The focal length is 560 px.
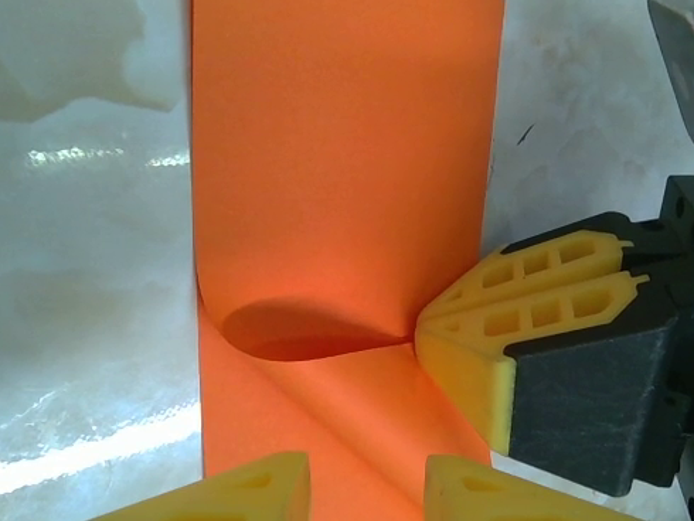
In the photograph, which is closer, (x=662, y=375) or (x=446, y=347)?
(x=662, y=375)

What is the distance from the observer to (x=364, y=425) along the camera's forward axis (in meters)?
0.157

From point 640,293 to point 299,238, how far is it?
0.271 ft

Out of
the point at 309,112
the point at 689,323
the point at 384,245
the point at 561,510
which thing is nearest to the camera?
the point at 561,510

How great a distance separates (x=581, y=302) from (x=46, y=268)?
0.119 metres

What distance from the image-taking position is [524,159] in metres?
0.190

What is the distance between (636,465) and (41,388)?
138 mm

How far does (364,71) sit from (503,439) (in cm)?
10.1

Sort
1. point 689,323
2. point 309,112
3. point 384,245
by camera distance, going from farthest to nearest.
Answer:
point 384,245 → point 309,112 → point 689,323

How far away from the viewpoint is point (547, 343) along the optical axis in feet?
0.406

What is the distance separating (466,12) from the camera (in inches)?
6.42

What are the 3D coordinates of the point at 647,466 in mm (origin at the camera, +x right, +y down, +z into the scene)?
(74, 51, 133)

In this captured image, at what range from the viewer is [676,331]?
11.4 cm

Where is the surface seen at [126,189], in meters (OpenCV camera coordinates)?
(-0.046, -0.015, 0.119)

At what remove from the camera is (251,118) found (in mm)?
132

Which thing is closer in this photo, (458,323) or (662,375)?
(662,375)

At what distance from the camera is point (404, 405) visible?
165 mm

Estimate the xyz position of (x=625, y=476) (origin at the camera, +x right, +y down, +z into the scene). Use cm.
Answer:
(6.9, 5.4, 13.4)

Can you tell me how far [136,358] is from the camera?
0.414 ft

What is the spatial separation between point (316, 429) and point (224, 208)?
0.069 m

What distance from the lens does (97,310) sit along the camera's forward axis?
0.119m

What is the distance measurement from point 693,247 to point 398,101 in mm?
85

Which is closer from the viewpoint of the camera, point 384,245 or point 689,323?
point 689,323
